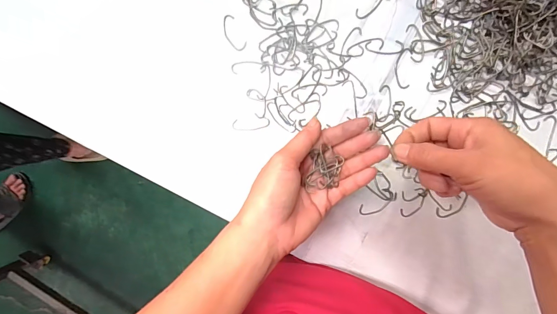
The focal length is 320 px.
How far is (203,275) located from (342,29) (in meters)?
0.264

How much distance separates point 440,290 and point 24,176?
146.5 cm

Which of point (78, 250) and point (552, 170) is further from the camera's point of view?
point (78, 250)

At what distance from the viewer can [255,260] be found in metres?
0.245

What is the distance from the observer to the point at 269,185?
0.818ft

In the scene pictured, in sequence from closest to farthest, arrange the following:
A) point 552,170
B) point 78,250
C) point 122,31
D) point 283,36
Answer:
point 552,170
point 283,36
point 122,31
point 78,250

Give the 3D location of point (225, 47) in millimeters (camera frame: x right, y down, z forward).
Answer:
(-58, -118, 344)

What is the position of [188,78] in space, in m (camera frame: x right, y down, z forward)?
(-0.102, -0.089, 0.360)

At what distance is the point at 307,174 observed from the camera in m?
0.292

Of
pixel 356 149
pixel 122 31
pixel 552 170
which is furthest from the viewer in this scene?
pixel 122 31

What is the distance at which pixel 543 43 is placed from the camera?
30.4cm

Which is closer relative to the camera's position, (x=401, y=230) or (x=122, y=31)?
(x=401, y=230)

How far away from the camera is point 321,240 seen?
0.346m

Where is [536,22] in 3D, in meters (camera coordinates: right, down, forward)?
(0.236, -0.122, 0.299)

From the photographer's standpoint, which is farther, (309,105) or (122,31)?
(122,31)

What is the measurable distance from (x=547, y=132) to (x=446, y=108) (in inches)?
3.80

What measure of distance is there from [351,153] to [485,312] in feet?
0.715

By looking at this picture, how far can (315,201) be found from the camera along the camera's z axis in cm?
28.9

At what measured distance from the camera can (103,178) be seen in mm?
1152

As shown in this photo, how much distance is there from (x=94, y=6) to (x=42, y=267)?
1.291 metres

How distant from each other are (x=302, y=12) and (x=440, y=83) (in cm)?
15.4

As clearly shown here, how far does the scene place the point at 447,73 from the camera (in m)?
0.319

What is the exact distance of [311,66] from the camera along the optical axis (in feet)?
1.092
